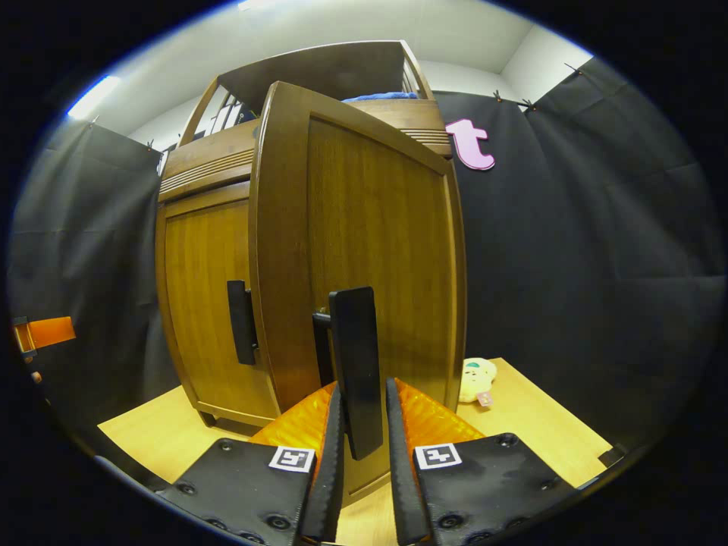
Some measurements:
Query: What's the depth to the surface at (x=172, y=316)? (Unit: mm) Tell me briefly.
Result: Relative to the camera, the surface at (x=172, y=316) sits at a depth of 349 millimetres.
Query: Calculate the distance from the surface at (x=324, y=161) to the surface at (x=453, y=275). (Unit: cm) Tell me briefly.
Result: The distance separating the surface at (x=324, y=161) and the surface at (x=453, y=275) is roughly 26.0 centimetres.
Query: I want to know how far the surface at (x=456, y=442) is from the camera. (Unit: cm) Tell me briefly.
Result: Seen from the camera, the surface at (x=456, y=442) lies at a depth of 6.8 centimetres.
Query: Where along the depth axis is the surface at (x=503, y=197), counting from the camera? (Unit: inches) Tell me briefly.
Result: In camera coordinates, the surface at (x=503, y=197) has a depth of 32.7 inches.
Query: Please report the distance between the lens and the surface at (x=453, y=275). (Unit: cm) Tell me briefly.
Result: Along the camera's viewing axis, the surface at (x=453, y=275) is 34.3 centimetres out.
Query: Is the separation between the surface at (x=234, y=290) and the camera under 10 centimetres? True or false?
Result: false
